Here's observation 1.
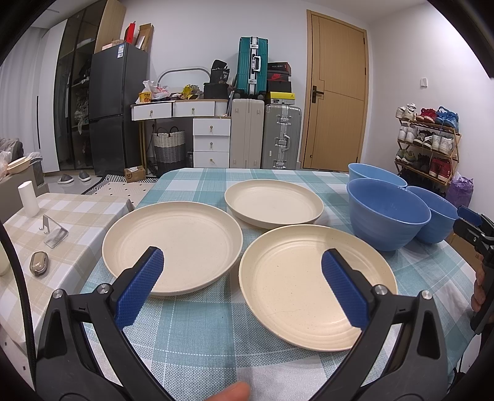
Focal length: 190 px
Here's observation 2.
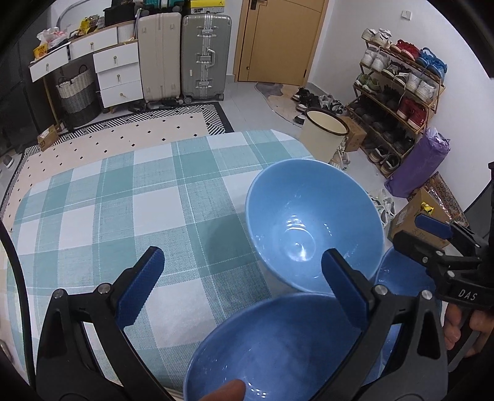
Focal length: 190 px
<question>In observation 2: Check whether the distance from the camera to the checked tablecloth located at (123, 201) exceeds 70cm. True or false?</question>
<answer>false</answer>
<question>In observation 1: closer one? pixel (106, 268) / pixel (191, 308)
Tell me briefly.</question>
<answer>Pixel (191, 308).</answer>
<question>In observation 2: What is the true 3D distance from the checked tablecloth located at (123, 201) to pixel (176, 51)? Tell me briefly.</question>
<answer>I get 150cm.</answer>
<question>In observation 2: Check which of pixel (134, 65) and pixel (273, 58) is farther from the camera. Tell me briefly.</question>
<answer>It would be pixel (273, 58).</answer>
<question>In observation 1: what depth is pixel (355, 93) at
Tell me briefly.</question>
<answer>The camera is 236cm from pixel (355, 93).</answer>
